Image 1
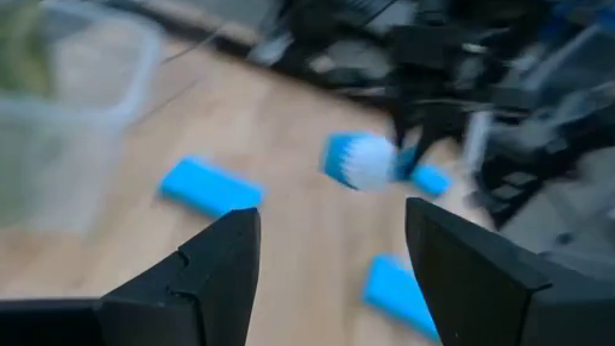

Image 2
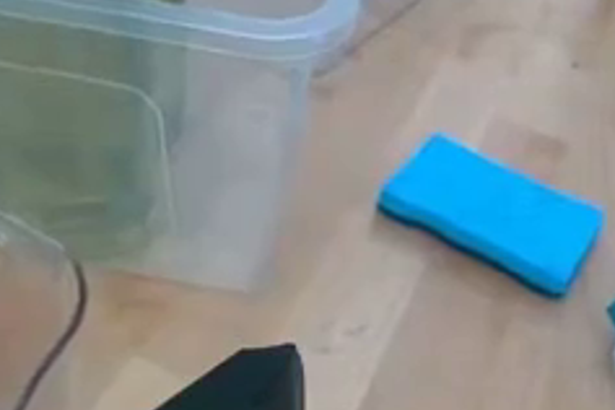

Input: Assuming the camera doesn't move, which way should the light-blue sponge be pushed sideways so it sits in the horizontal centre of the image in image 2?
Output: Left.
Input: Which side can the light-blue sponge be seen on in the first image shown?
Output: Left.
